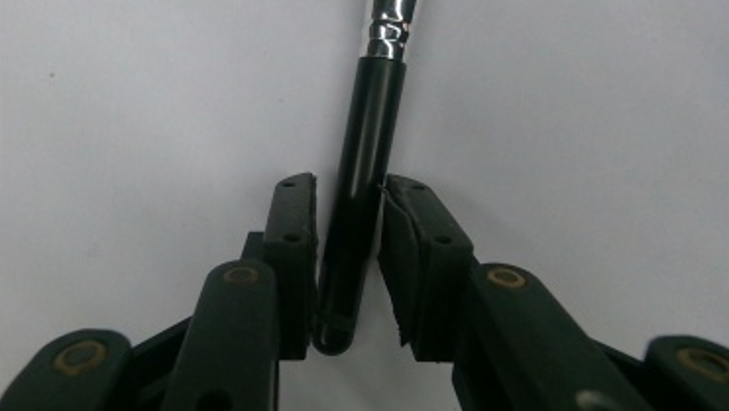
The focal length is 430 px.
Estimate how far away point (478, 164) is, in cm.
11.2
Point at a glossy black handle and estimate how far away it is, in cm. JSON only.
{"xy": [378, 83], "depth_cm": 8.7}
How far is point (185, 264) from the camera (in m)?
0.118
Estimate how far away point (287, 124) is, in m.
0.113
